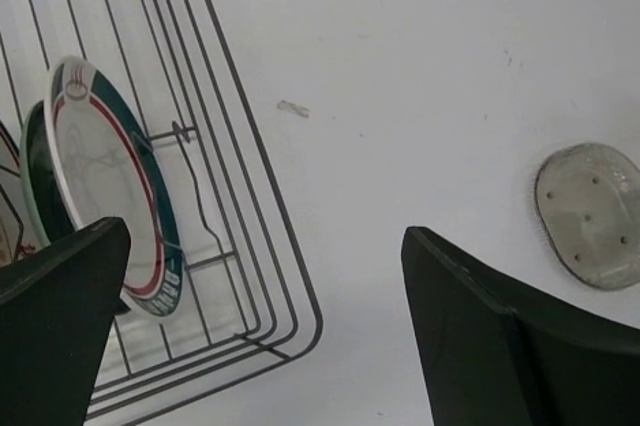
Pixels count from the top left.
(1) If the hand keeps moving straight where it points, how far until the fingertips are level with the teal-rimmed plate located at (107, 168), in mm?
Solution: 146
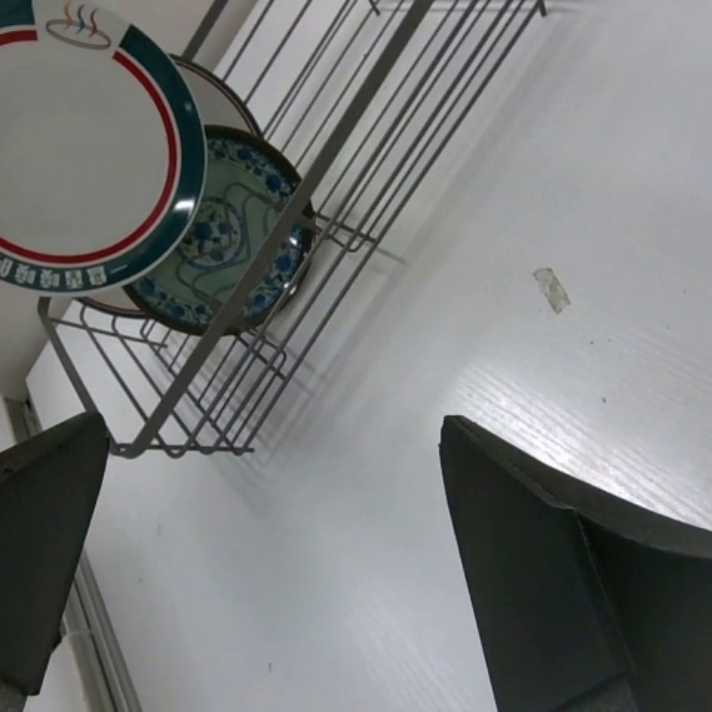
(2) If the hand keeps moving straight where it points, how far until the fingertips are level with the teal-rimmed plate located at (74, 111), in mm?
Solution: 248
